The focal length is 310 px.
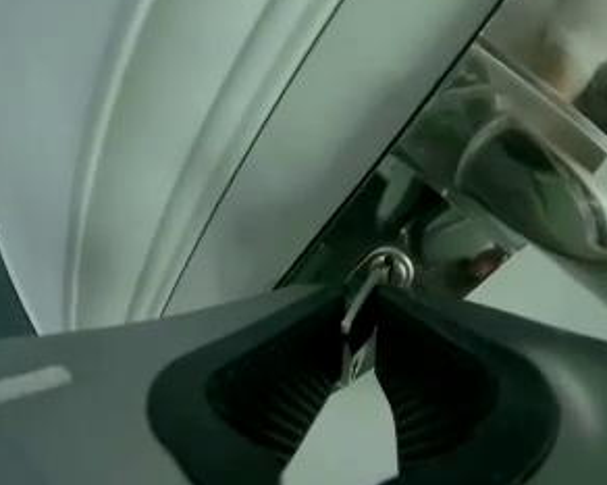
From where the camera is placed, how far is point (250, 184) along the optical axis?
0.16m

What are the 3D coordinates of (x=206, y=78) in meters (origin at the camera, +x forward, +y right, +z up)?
(0.140, -0.051, 0.077)

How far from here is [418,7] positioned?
8.7 cm

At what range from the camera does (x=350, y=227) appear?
139 millimetres

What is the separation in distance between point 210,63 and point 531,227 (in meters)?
0.16

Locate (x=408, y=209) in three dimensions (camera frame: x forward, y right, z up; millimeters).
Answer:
(127, 43, 13)

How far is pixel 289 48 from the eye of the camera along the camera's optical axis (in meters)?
0.12

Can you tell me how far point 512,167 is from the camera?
3.69 inches

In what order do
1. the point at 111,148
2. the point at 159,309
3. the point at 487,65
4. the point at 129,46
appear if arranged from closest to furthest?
the point at 487,65 < the point at 129,46 < the point at 111,148 < the point at 159,309

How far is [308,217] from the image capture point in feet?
0.48

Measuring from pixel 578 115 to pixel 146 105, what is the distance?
210 millimetres

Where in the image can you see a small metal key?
(358,304)

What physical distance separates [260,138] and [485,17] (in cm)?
11.1

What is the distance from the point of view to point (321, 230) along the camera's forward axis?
14.6 centimetres

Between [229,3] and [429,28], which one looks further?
[229,3]

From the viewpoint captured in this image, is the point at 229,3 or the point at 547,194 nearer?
the point at 547,194

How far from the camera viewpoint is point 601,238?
3.47 inches

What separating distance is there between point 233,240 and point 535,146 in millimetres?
152
